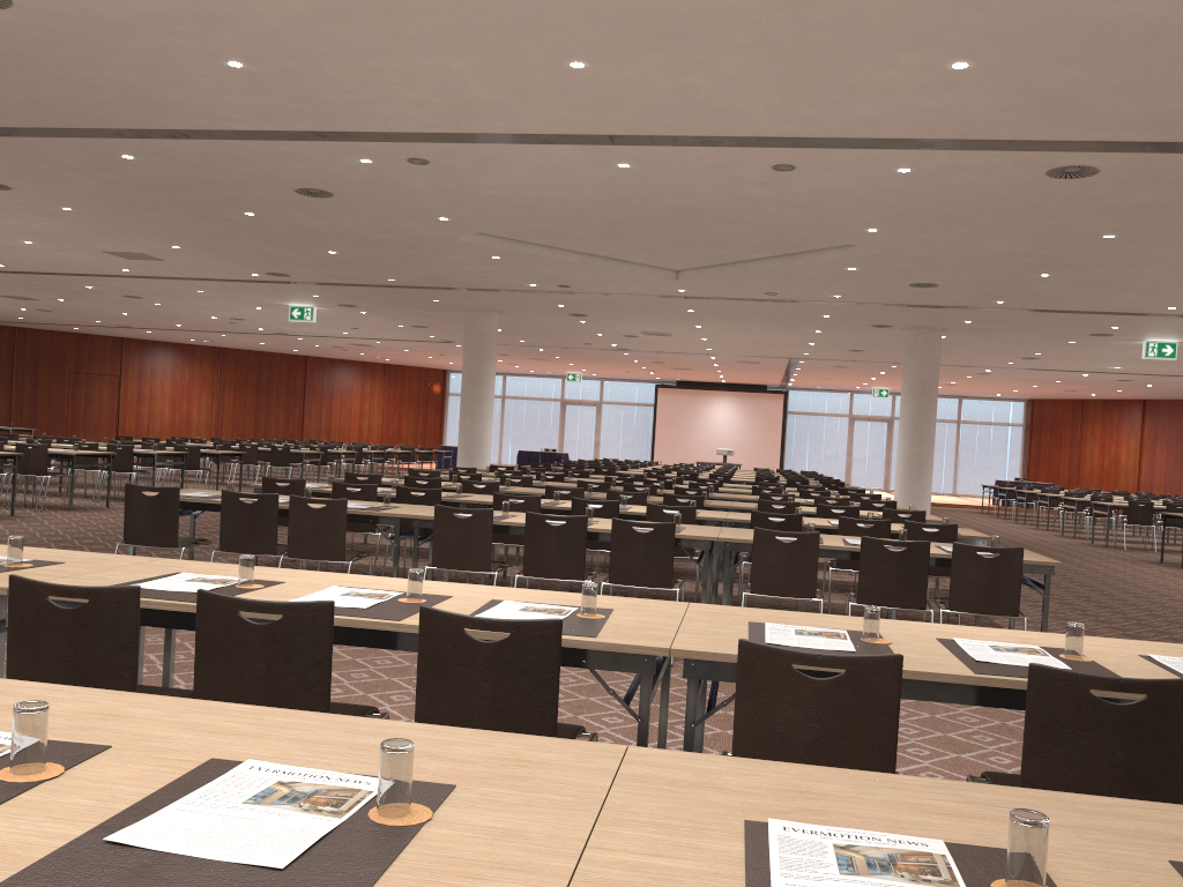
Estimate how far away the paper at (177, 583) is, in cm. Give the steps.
Edges: (131, 583), (236, 579)
Real size ≈ 39.3 cm
Size in the image = √((236 - 131)² + (583 - 579)²) = 105 px
Focal length ≈ 1020 px
Distance = focal length × real size / size in the image = 1020 × 39.3 / 105 = 381.8 cm
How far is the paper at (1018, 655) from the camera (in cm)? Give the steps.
Edges: (953, 639), (1069, 667)
Real size ≈ 39.4 cm
Size in the image = √((1069 - 953)² + (667 - 639)²) = 119 px
Distance = focal length × real size / size in the image = 1020 × 39.4 / 119 = 337.7 cm
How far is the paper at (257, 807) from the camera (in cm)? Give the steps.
Edges: (105, 840), (378, 779)
Real size ≈ 44.8 cm
Size in the image = √((378 - 105)² + (840 - 779)²) = 280 px
Distance = focal length × real size / size in the image = 1020 × 44.8 / 280 = 163.2 cm
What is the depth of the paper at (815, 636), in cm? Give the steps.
Edges: (765, 632), (851, 642)
Real size ≈ 29.5 cm
Size in the image = √((851 - 765)² + (642 - 632)²) = 87 px
Distance = focal length × real size / size in the image = 1020 × 29.5 / 87 = 345.9 cm
